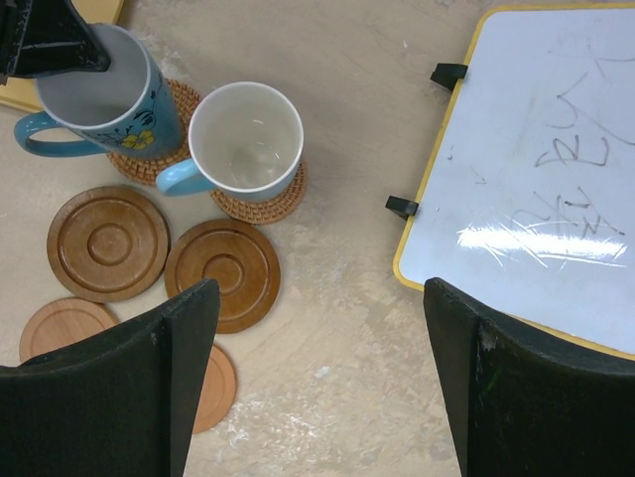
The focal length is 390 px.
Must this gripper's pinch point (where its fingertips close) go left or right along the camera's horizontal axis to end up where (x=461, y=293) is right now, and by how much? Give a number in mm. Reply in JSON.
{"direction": "right", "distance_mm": 45}

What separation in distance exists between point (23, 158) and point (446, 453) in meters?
0.509

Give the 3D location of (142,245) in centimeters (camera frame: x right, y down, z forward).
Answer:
(-17.2, 0.2, 36.8)

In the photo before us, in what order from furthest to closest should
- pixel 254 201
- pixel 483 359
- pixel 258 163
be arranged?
1. pixel 258 163
2. pixel 254 201
3. pixel 483 359

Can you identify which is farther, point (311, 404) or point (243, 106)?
point (311, 404)

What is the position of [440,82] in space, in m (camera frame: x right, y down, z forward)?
(0.122, -0.169, 0.408)

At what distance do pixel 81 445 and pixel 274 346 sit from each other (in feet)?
1.054

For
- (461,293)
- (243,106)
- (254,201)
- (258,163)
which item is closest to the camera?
(461,293)

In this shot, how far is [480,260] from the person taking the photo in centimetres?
34.1

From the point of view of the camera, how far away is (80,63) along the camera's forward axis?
0.898 ft

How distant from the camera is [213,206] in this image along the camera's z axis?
38.5cm

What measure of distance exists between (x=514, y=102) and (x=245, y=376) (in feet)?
1.195

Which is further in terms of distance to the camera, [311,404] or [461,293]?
[311,404]

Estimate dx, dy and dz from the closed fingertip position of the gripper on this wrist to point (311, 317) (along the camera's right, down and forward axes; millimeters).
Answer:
(-12, 57, 238)

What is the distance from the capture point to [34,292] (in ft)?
1.190

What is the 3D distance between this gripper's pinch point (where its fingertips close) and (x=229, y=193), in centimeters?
17.3

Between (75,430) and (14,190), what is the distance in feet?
1.322

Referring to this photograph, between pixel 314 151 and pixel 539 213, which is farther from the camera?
pixel 314 151

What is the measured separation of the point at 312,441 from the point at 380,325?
13.2cm

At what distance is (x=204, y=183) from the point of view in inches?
12.69

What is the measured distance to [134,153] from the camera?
0.319m

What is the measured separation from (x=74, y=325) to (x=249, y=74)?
29.7 centimetres

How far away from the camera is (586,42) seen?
34.7cm

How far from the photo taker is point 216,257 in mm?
376

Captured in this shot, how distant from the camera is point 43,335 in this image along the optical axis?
1.168ft

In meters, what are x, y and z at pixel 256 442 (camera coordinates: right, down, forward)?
(-0.066, 0.192, 0.374)

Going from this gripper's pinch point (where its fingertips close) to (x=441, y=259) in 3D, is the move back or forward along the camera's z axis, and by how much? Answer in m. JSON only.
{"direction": "forward", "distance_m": 0.207}
